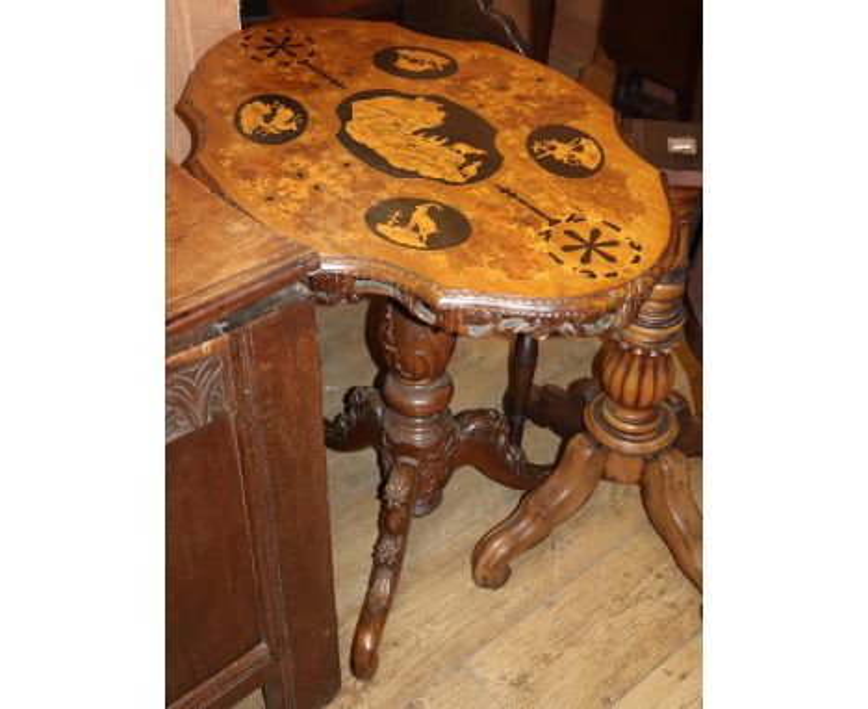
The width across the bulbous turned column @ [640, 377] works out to 0.13 m.
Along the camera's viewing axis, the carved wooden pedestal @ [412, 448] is 2.49 m out.
